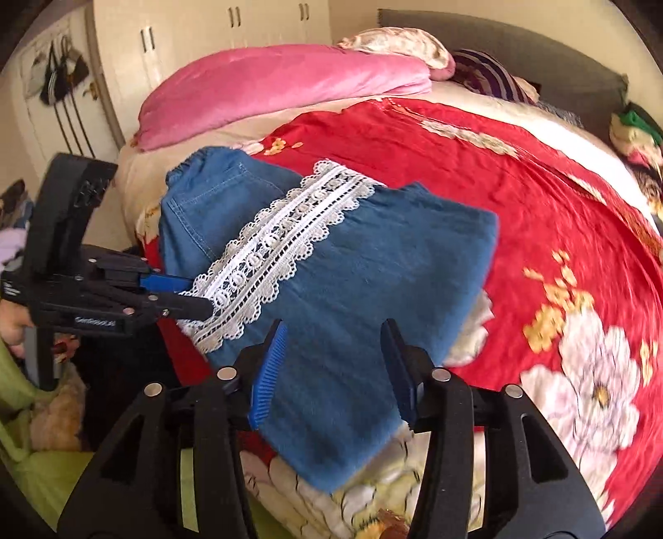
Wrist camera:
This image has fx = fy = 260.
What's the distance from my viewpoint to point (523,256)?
around 19.0 cm
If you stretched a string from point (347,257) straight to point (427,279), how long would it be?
around 5.8 cm
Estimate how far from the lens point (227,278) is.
around 18.2 cm
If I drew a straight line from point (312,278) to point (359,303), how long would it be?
around 3.7 cm
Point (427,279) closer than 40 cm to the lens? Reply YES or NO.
YES
